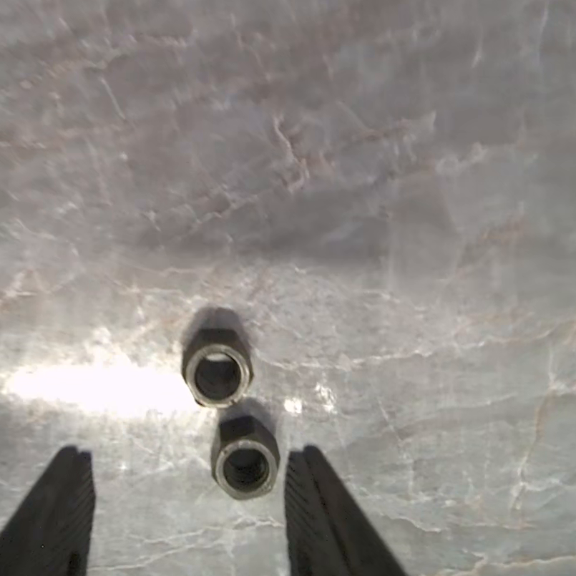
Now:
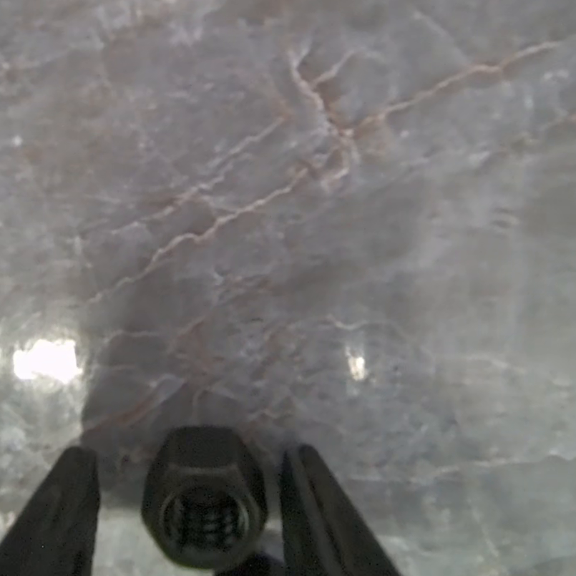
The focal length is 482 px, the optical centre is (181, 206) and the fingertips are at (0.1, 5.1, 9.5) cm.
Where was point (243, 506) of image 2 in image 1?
[240, 365]
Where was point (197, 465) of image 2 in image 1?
[213, 343]
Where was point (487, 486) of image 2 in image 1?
[380, 372]
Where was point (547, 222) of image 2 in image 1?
[407, 215]
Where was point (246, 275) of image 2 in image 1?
[245, 238]
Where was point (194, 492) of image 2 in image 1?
[211, 356]
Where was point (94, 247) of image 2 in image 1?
[161, 218]
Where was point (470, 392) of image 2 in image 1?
[370, 312]
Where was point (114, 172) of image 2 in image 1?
[176, 176]
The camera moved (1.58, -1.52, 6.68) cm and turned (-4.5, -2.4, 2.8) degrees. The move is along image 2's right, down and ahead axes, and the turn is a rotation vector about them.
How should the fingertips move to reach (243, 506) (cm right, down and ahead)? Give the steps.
In image 1: (240, 365)
Lens distortion: small
Corrected for the turn = (240, 365) rotated by (4.5, 2.4, -2.8) degrees = (266, 321)
Shift in y = 321 - 506 = -185 px
Pixels from centre = 321 - 206 = 115 px
Depth = (focal length × move down - pixels from centre × move ahead) / shift = (482 × (-1.52) - 115 × 6.68) / (-185) = (-732.64 - 768.2) / (-185) = -1500.84 / (-185) = 8.1 cm
Right of the camera ≈ 1.1 cm
Down from the camera ≈ 4.7 cm
From the fingertips = (right, down, depth) - fingertips = (1.1, 4.7, 8.1) - (0.1, 5.1, 9.5) = (1.0, -0.4, -1.4) cm
Would closing now pinch that exact spot? yes
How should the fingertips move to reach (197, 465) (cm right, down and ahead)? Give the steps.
In image 1: (213, 343)
Lens distortion: small
Corrected for the turn = (213, 343) rotated by (4.5, 2.4, -2.8) degrees = (238, 301)
Shift in y = 301 - 465 = -164 px
Pixels from centre = 301 - 206 = 95 px
Depth = (focal length × move down - pixels from centre × move ahead) / shift = (482 × (-1.52) - 95 × 6.68) / (-164) = (-732.64 - 634.6) / (-164) = -1367.24 / (-164) = 8.3 cm
Right of the camera ≈ 0.3 cm
Down from the camera ≈ 4.2 cm
From the fingertips = (right, down, depth) - fingertips = (0.3, 4.2, 8.3) - (0.1, 5.1, 9.5) = (0.2, -0.9, -1.2) cm
Would closing now pinch that exact spot? maybe
